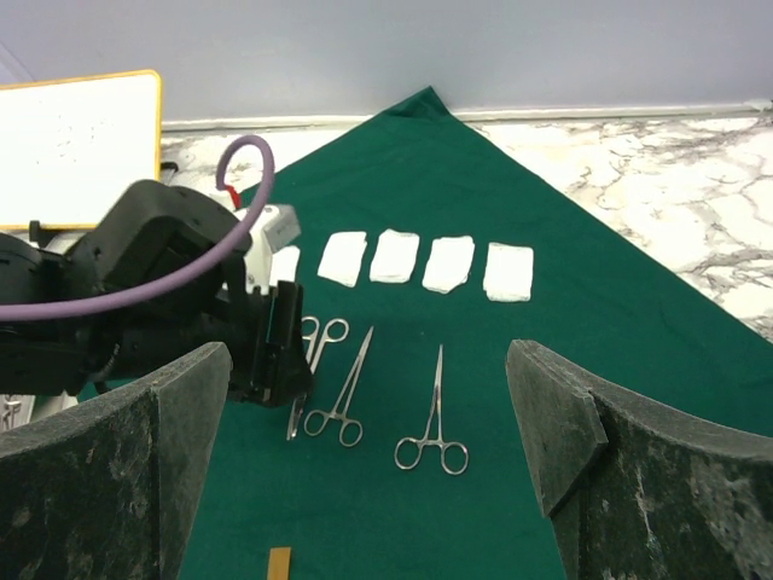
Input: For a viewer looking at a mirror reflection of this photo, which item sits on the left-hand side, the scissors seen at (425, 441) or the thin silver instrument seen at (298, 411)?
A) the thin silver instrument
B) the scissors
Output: B) the scissors
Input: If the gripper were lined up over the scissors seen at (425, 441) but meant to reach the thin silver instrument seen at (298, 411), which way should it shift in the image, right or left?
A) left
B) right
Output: A) left
